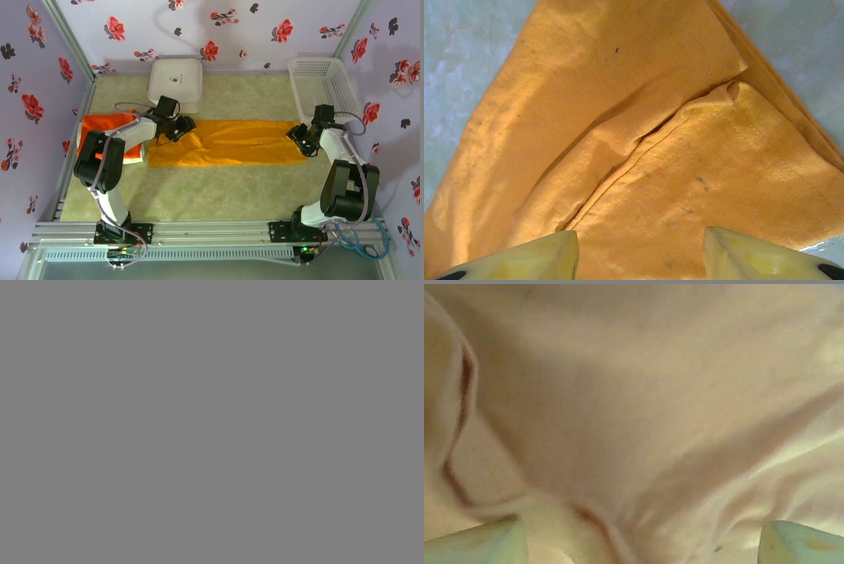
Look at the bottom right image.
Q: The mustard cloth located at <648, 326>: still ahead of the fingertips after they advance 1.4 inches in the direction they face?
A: yep
